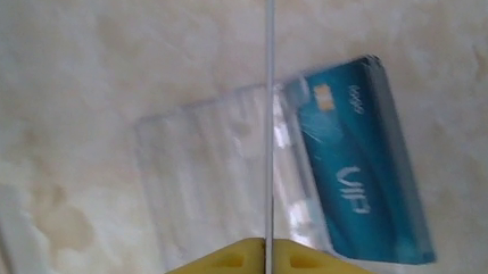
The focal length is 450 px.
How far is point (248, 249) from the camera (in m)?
0.08
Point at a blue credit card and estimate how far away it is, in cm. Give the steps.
Location: (365, 185)
Endpoints: (330, 67), (385, 260)
Apparent span = sqrt((385 - 330)^2 + (260 - 67)^2) = 201 px
Real span: about 8.7 cm
Distance from the camera = focal length * real span / apparent span = 450 * 8.7 / 201 = 19.5 cm
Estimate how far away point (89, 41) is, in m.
0.27
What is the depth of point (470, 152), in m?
0.33
